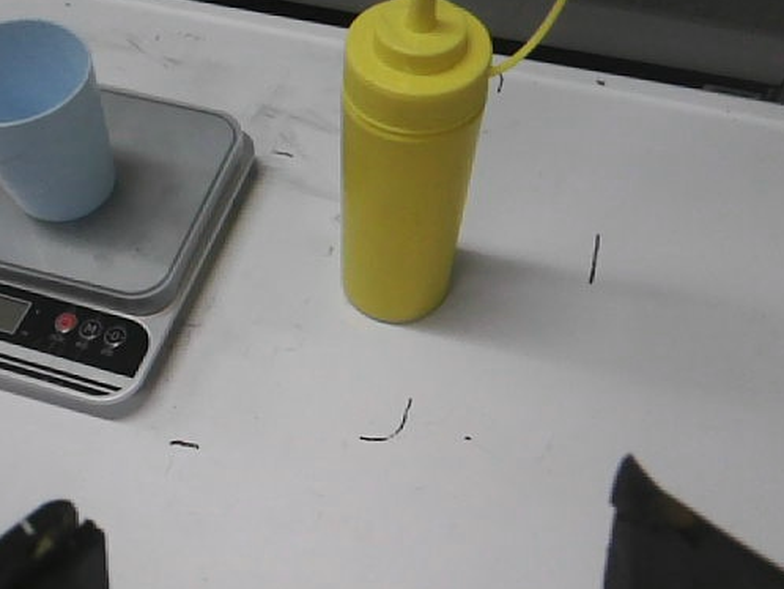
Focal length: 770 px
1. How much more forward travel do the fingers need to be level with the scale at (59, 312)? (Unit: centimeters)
Estimated 30.1 cm.
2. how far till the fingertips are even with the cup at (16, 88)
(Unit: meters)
That'd be 0.329 m.
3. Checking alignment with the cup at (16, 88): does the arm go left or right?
Hmm, left.
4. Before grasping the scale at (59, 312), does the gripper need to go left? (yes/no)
Yes
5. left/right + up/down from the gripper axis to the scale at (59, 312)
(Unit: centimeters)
Move the gripper 15.5 cm left and 6.4 cm down.
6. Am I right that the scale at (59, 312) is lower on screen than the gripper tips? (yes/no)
No.
